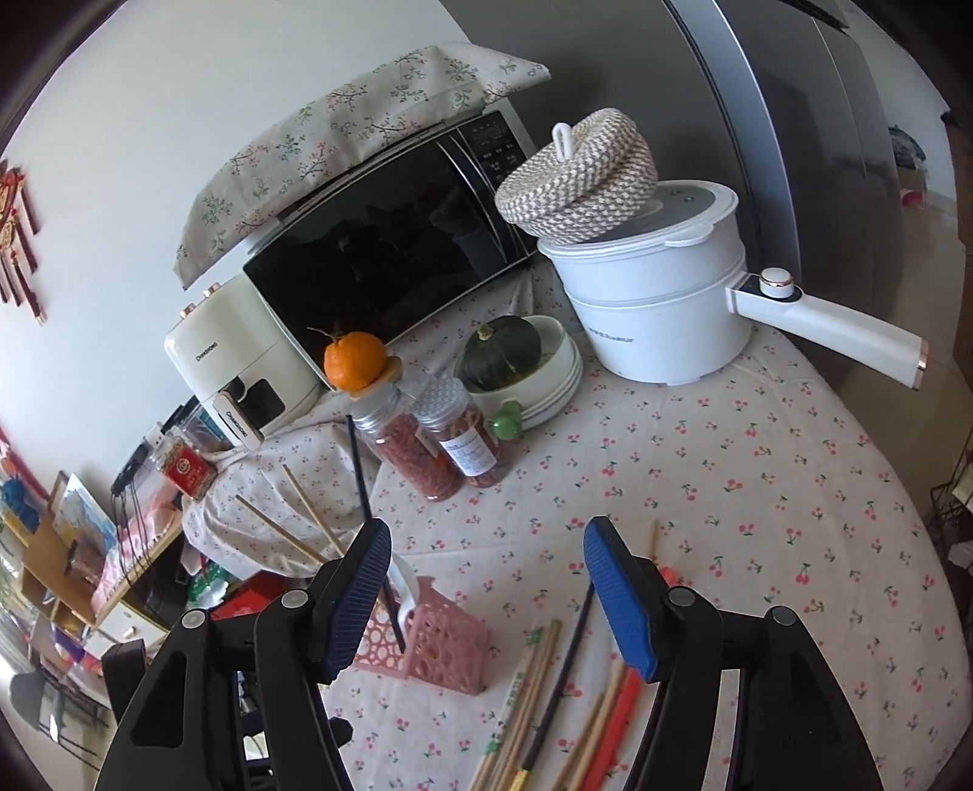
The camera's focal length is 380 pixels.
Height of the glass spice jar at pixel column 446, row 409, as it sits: 118 mm
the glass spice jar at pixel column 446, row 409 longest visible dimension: 130 mm
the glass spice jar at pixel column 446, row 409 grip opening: 51 mm
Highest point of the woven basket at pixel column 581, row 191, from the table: 285 mm
